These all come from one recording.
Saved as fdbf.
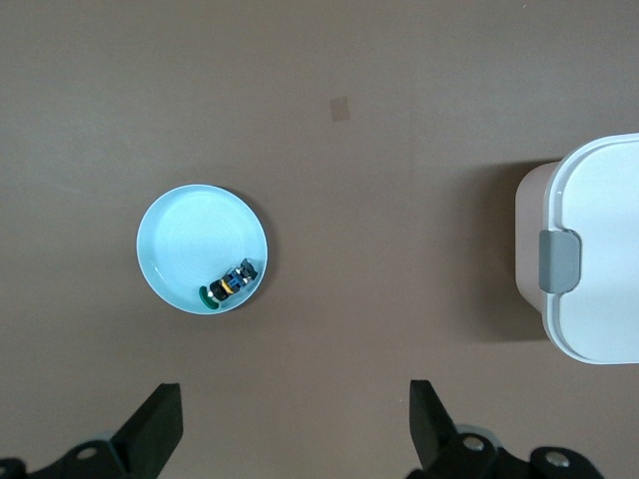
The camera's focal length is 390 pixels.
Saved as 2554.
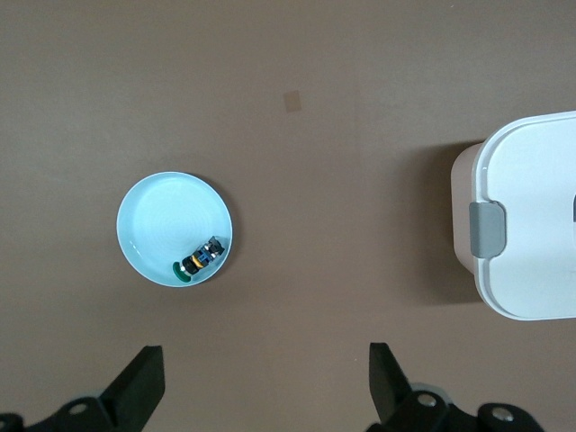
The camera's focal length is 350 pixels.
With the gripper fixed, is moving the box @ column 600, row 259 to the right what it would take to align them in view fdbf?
Nope.
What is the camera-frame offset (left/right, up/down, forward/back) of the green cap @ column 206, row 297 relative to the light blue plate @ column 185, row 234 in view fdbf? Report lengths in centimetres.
3.5 cm to the right, 8.7 cm down, 1.7 cm back.
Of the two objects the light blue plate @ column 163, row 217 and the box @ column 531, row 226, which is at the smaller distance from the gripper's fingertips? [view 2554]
The box.
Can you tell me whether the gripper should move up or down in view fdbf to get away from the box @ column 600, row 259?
Down.
